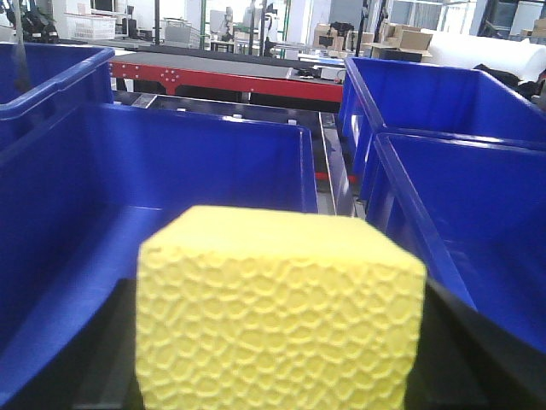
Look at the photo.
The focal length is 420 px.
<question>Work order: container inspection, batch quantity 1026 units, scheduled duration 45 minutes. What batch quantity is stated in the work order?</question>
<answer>1026 units</answer>
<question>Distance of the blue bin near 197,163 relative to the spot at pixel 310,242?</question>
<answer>603 mm</answer>
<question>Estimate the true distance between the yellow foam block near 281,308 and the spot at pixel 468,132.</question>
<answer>1193 mm</answer>
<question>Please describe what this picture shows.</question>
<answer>A pale yellow object with a dimpled or honeycomb-like pattern is held close to the camera above several open blue bins, with a red beam, windows and cardboard boxes in the background.</answer>
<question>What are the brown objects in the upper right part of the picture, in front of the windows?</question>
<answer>They appear to be cardboard boxes.</answer>
